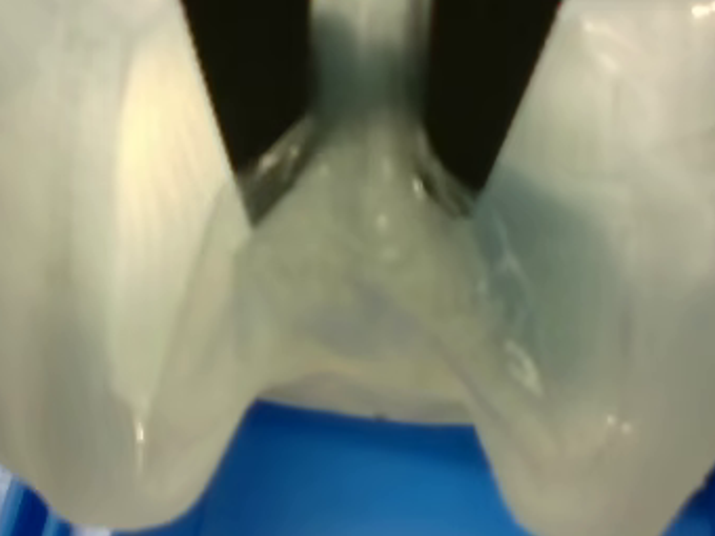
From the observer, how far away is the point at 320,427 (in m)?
0.349

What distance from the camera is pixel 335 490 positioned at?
1.116ft

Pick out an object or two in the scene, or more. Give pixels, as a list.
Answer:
- packet (137, 299)

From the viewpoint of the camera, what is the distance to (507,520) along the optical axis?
340 mm

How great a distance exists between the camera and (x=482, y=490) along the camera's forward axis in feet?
1.127

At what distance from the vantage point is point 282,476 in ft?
1.119

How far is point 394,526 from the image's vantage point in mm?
337

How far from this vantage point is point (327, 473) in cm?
34.2
